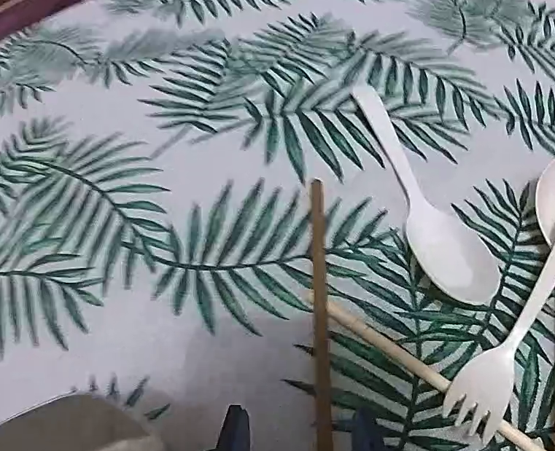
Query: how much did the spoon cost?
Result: Can't tell from a photo.
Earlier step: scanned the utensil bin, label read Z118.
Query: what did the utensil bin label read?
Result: The utensil bin label read Z118.
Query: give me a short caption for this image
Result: White utensils and thin sticks lie on a leaf-patterned cloth in front of a gripper.
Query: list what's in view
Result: White spoon, white fork, a brown stick, a lighter tan stick, part of another white item at the right edge, a pale rounded object at the bottom left, dark gripper tips and a leaf-print cloth.
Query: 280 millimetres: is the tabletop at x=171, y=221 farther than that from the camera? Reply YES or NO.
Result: NO
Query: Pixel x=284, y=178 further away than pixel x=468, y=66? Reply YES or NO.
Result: NO
